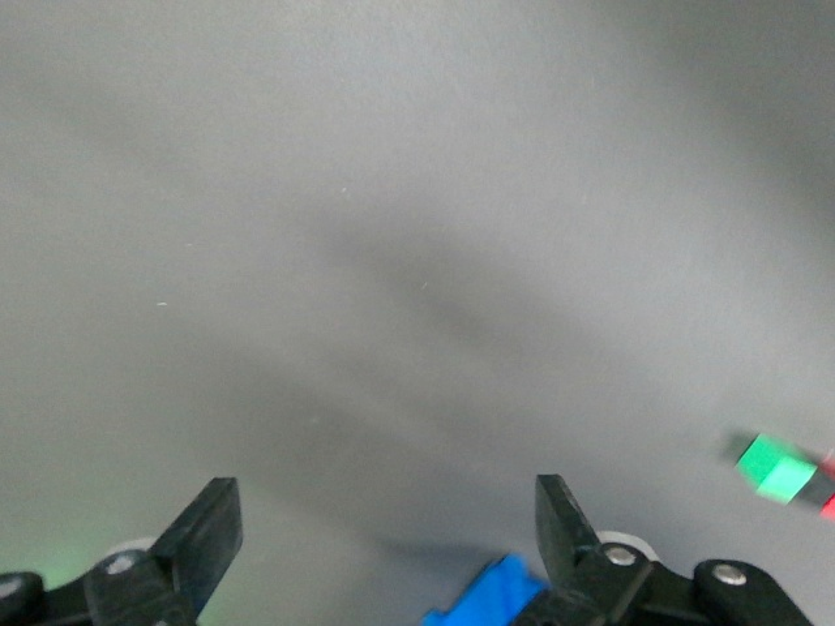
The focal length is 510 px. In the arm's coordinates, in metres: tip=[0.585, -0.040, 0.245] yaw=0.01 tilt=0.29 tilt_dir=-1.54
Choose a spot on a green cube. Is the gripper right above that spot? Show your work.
Green cube: at (778, 470)
Spot straight below the gripper: (405, 277)
Gap right in the image ≈ 0.326 m
Gap up in the image ≈ -0.179 m
Image right, in the arm's axes = (cos(yaw), sin(yaw)) = (cos(0.01), sin(0.01)) = (1.000, 0.010)
Image up, in the arm's axes = (-sin(yaw), cos(yaw)) = (-0.010, 1.000)
Move = gap right × image right + gap up × image up = 0.326 × (1.000, 0.010) + (-0.179) × (-0.010, 1.000) = (0.328, -0.176) m
New position = tip + move = (0.585, -0.040) + (0.328, -0.176) = (0.913, -0.216) m
Distance to move = √(0.328² + (-0.176)²) = 0.372 m
Lined up (within 0.02 m)? 0.372 ≥ 0.02, so no
